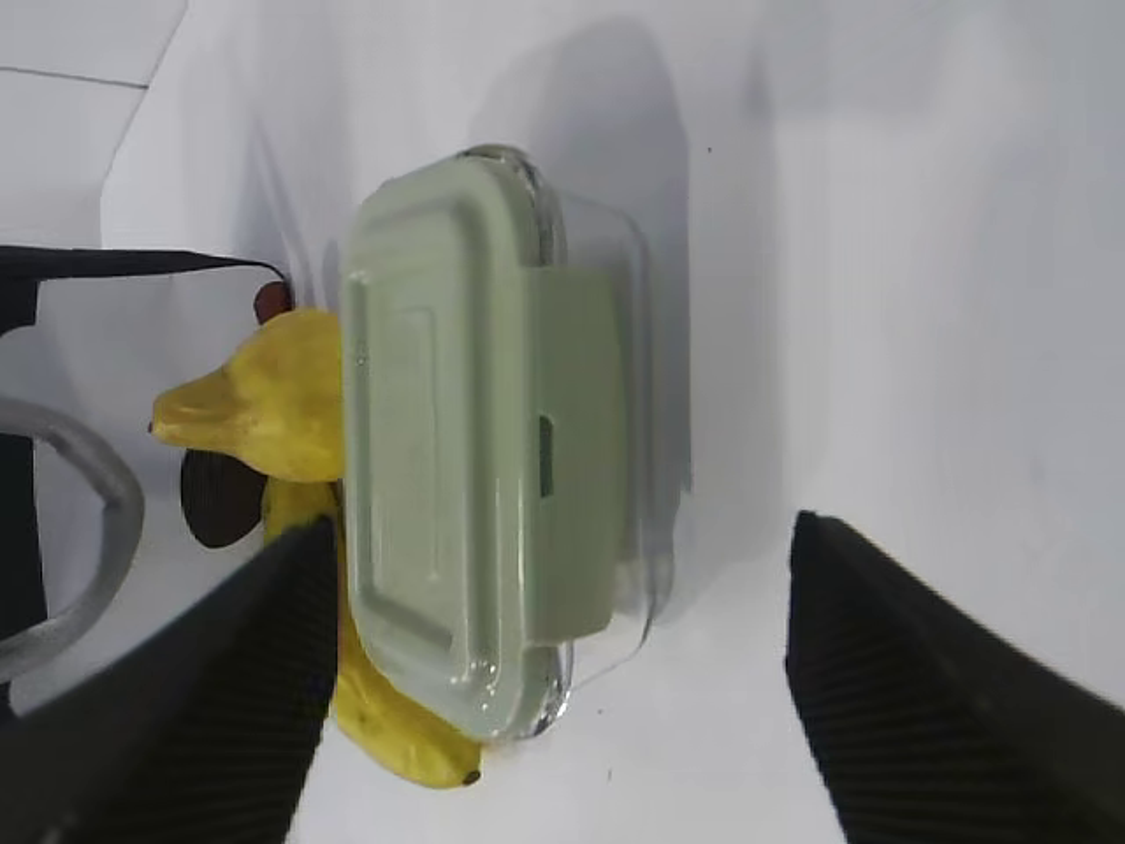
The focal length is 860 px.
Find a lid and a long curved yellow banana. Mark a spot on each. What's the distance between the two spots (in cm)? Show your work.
Lid: at (486, 396), depth ≈ 20.2 cm
Long curved yellow banana: at (399, 734), depth ≈ 31.0 cm
Difference across the image ≈ 12.8 cm
Depth difference = 31.0 − 20.2 = 10.8 cm
Distance = √(difference across the image² + depth difference²) = √(12.8² + 10.8²) = 16.7 cm
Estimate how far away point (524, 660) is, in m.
0.20
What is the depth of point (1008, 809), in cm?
6.6
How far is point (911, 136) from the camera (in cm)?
17.7
